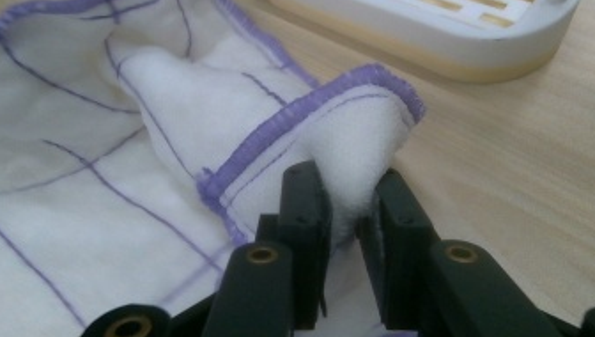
### The point at 110,203 — depth? In centimetres, please. Roughly is fine. Answer in JSON.
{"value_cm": 17}

### What is the distance between the point at 440,210 and the point at 303,203, measured point to point? In centimetres, please. Roughly is fine. Answer in JSON.
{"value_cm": 8}

### Any idea how far the point at 500,141 is from the point at 216,82? In centimetres, please. Roughly is fine. Answer in JSON.
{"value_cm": 12}

